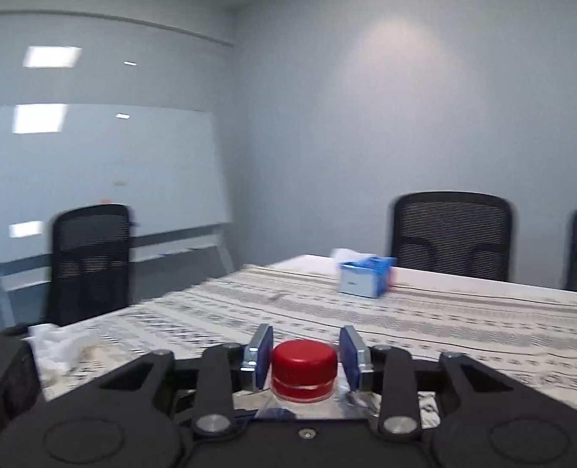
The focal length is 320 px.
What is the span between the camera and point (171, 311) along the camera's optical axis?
0.70m

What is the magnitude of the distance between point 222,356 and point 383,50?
7.208ft

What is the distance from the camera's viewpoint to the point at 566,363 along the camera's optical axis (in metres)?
0.34

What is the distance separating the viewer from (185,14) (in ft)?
7.31

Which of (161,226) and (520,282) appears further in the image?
(161,226)

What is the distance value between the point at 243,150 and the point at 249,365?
2.61 meters

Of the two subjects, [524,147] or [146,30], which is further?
[146,30]

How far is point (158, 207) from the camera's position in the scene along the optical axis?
6.834 ft

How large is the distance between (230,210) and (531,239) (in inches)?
83.87

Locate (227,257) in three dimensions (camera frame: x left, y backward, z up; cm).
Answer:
(48.3, -250.6, -18.0)

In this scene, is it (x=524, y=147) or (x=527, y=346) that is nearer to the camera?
(x=527, y=346)

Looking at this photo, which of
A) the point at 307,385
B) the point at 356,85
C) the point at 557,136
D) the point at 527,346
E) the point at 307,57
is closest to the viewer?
the point at 307,385

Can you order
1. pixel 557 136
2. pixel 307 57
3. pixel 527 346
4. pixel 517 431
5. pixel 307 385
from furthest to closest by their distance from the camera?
1. pixel 307 57
2. pixel 557 136
3. pixel 527 346
4. pixel 307 385
5. pixel 517 431

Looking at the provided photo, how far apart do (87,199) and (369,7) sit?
2.26m

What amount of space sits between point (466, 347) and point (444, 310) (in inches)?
7.09

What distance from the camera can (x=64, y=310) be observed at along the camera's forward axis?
0.98 metres

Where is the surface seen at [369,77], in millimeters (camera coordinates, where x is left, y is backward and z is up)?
(-512, -1863, 1034)

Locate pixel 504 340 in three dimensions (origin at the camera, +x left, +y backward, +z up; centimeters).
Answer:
(-39.3, -46.2, -18.8)

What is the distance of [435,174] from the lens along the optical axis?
5.505ft

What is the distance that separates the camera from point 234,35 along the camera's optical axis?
2.62 meters

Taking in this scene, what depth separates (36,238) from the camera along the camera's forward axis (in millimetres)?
1409

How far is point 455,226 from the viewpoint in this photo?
100.3cm

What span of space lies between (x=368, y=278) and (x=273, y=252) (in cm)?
172.3
